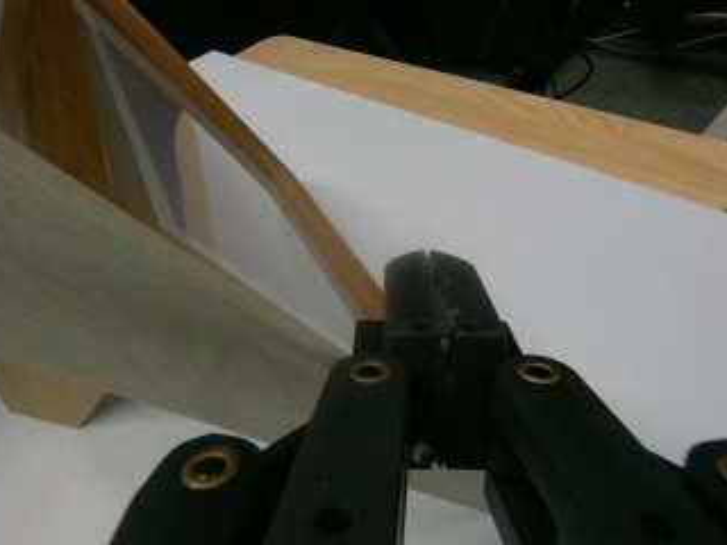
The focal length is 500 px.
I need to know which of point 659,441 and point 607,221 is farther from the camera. Point 607,221.
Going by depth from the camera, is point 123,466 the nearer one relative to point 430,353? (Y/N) N.
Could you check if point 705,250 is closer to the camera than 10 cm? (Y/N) N.
